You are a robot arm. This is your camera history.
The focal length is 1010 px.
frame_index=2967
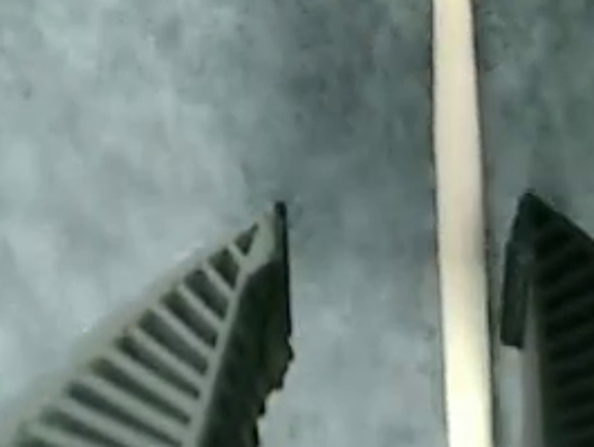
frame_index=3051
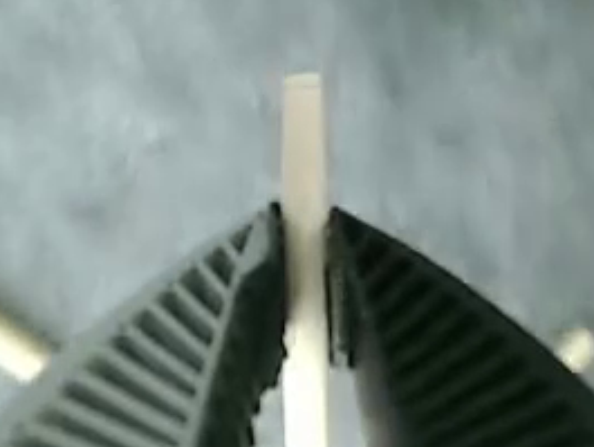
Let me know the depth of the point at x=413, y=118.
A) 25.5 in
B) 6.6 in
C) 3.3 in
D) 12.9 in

B

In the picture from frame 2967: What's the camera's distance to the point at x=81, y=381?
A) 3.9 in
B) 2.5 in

A

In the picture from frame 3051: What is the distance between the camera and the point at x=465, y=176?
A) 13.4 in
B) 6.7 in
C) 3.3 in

B

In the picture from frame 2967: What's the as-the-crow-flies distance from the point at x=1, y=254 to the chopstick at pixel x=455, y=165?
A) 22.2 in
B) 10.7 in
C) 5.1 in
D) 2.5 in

D

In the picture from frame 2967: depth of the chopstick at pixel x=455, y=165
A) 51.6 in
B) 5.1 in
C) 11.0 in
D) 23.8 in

B

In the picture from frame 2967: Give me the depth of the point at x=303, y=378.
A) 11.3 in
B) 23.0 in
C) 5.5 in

C

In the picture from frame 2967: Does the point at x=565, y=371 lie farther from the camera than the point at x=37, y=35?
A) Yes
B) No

B

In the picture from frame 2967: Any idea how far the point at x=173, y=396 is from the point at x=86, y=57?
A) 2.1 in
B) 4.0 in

A

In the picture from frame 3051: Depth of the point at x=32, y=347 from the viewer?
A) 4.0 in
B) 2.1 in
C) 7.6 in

C

